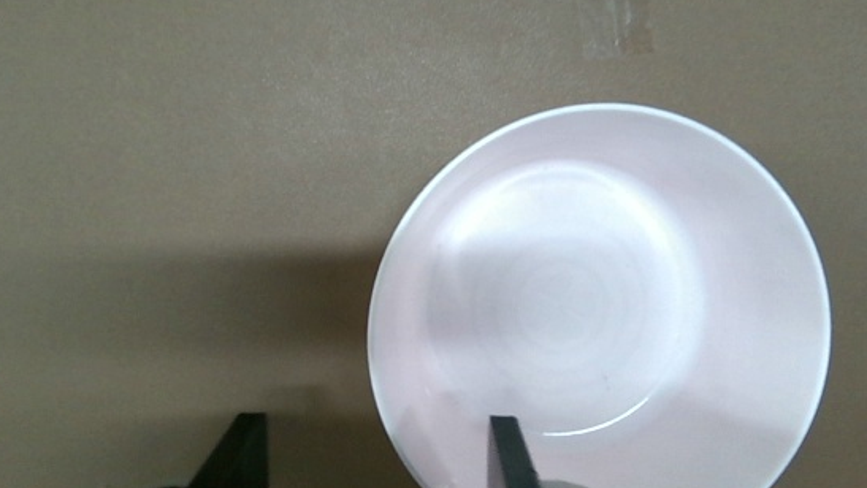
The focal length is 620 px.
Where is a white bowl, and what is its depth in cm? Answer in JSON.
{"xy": [603, 278], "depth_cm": 19.8}
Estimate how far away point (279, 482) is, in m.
0.199
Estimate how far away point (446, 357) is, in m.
0.196
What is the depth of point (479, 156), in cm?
17.2
